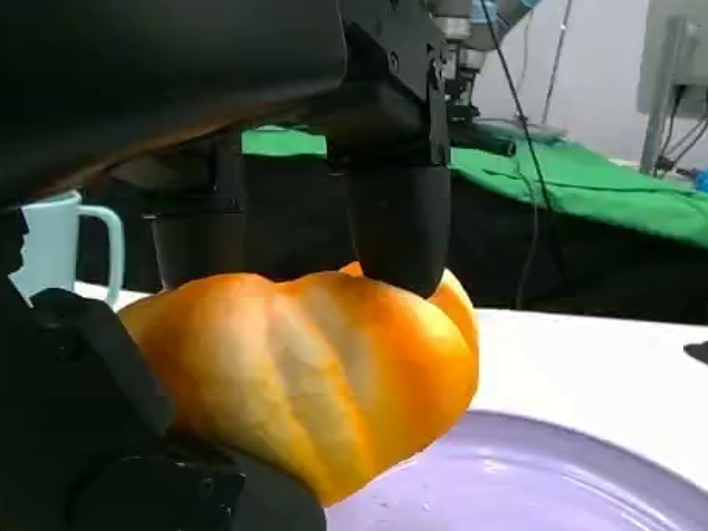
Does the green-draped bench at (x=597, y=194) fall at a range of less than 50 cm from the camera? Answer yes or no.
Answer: no
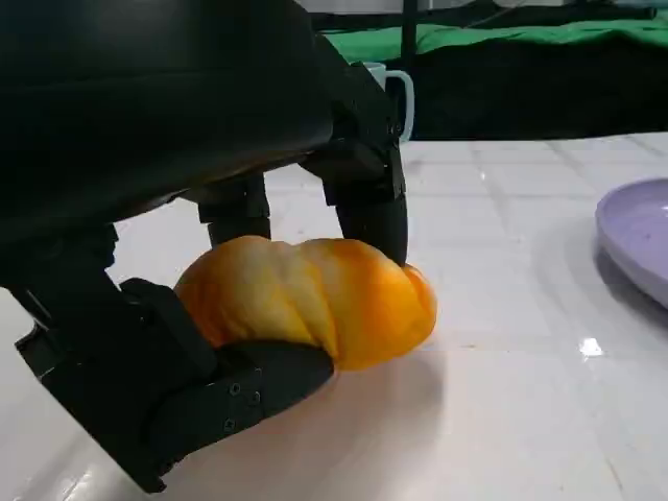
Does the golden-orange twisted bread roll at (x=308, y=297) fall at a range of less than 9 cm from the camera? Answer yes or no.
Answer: no
